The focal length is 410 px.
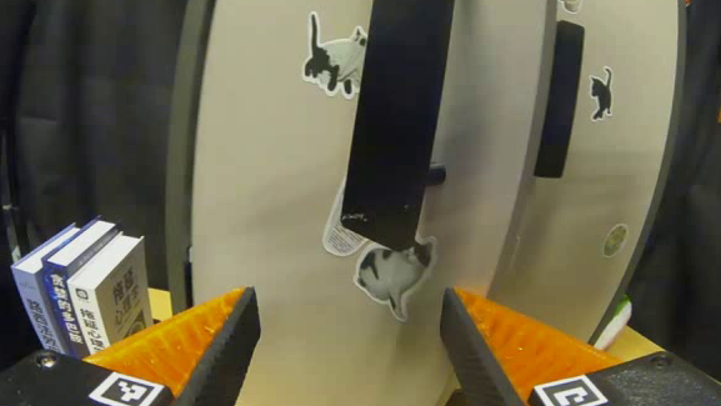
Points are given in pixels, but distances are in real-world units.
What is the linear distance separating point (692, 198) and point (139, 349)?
1030mm

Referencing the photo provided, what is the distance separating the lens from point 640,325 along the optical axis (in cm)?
89.1

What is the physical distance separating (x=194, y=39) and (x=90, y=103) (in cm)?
46.2

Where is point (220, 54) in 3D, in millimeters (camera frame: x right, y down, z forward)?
(-99, -115, 249)

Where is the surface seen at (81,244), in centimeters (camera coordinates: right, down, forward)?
(-33.1, 7.7, 39.9)

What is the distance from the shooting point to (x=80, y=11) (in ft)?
1.582

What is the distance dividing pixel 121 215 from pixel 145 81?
0.296m

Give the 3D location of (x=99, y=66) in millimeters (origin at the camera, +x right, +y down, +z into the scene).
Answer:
(-456, -241, 546)

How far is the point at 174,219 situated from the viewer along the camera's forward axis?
1.018 ft

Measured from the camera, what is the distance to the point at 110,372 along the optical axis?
7.5cm

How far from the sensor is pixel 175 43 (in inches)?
23.04

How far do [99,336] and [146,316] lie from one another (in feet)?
0.555

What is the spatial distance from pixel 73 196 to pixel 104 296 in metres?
0.338

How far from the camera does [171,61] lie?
23.54 inches

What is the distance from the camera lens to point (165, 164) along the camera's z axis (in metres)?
0.670

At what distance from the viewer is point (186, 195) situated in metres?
0.303

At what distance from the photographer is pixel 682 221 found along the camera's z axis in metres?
0.743
